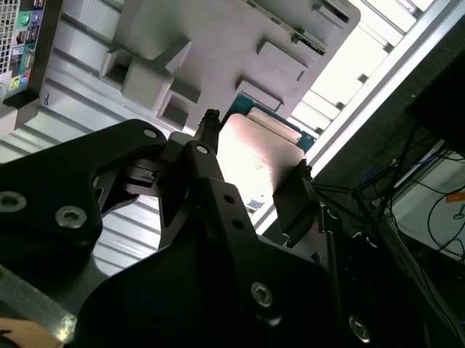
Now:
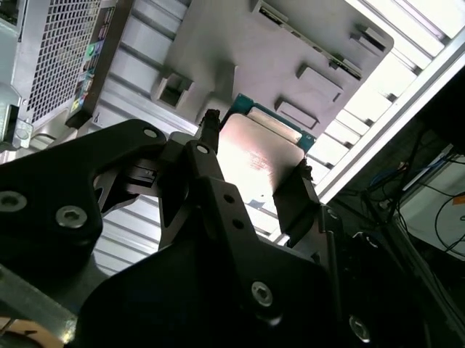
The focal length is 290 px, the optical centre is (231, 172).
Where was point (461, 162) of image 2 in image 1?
[453, 158]
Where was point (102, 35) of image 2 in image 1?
[39, 4]
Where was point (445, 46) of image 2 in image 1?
[416, 20]
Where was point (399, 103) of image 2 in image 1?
[370, 84]
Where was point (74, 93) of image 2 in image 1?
[9, 68]
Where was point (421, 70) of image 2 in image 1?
[393, 47]
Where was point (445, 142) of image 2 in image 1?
[436, 137]
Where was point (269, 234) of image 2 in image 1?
hidden
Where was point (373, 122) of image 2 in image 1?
[344, 106]
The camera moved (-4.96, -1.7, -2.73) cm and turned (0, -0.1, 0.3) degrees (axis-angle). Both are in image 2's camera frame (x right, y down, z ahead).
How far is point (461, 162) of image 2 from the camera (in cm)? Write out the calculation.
In image 1: (453, 158)
Lens distortion: small
Without the rotation = (453, 158) rotated by (0, 0.1, -0.3) degrees = (454, 157)
Parallax in x = 454 - 461 = -7 px, too small to triangulate
Estimated depth ~ 116.9 cm
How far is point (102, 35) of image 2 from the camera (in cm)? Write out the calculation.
In image 1: (39, 4)
Lens distortion: small
Without the rotation = (39, 4) rotated by (0, 0.1, -0.3) degrees = (39, 5)
Parallax in x = 39 - 102 = -63 px
Pixels from centre = 39 - 231 = -192 px
Depth = (focal length * move right - pixels from centre * move ahead) / parallax = (290 * (-4.96) - (-192) * (-2.73)) / (-63) = (-1438.4 - 524.16) / (-63) = -1962.56 / (-63) = 31.2 cm
